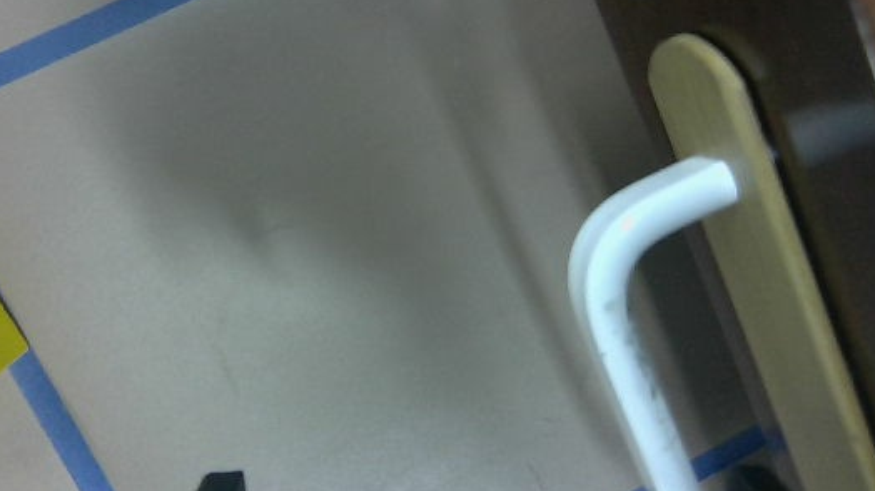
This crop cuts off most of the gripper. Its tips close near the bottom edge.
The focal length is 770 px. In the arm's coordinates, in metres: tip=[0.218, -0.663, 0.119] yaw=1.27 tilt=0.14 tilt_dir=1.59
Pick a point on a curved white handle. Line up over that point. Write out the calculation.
Curved white handle: pixel (693, 187)
Where the gripper would land: (414, 347)
Gap right in the image ≈ 0.045 m
Gap up in the image ≈ 0.060 m
Image right, in the arm's axes = (cos(yaw), sin(yaw)) = (cos(1.27), sin(1.27)) = (0.296, 0.955)
Image up, in the arm's axes = (-sin(yaw), cos(yaw)) = (-0.955, 0.296)
Move = gap right × image right + gap up × image up = 0.045 × (0.296, 0.955) + 0.060 × (-0.955, 0.296) = (-0.044, 0.061) m
Goal = tip + move = (0.218, -0.663) + (-0.044, 0.061) = (0.174, -0.602) m
Length of the move = √((-0.044)² + 0.061²) = 0.075 m
Lined up to begin with (within 0.02 m)? 0.075 ≥ 0.02, so no
